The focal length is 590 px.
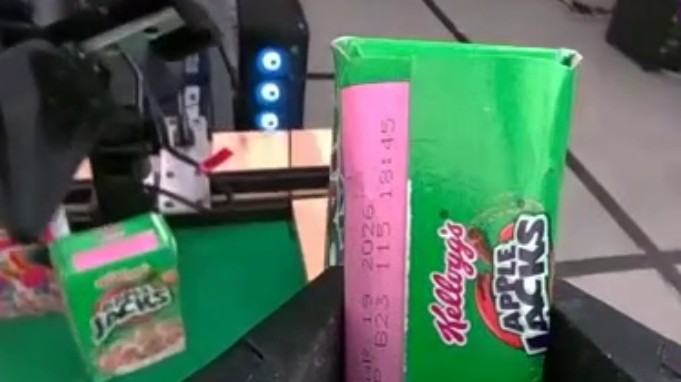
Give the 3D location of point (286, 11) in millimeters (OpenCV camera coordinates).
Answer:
(-178, -611, 2060)

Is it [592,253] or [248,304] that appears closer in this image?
[248,304]

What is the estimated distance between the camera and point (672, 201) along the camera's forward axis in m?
2.109

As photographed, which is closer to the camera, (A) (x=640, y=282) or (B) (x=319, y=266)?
(B) (x=319, y=266)

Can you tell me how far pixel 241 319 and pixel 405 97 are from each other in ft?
1.545

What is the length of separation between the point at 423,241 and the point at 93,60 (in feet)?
0.806

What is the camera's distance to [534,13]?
12.057 ft

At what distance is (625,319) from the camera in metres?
0.079

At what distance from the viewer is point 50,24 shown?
0.281m

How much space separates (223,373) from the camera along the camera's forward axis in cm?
6.8

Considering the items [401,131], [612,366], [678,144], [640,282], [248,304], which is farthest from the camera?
[678,144]

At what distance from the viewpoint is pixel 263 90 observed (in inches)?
83.00

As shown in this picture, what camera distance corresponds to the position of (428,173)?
8.8cm

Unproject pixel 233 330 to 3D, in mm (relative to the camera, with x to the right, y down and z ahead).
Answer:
(-91, 120, 521)

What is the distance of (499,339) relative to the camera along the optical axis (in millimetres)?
87

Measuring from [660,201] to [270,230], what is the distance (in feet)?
6.356

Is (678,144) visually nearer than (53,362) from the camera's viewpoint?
No

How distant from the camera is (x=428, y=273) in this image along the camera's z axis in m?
0.088

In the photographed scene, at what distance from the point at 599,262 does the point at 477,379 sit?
192.7cm

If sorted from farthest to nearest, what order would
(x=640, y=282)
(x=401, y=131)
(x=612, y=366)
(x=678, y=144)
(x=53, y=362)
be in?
(x=678, y=144) > (x=640, y=282) > (x=53, y=362) > (x=401, y=131) > (x=612, y=366)

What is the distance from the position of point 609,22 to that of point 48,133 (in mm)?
3575

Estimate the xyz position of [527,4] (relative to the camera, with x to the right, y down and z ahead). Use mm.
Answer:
(1220, -1216, 3799)

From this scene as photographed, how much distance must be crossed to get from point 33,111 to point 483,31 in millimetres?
3364
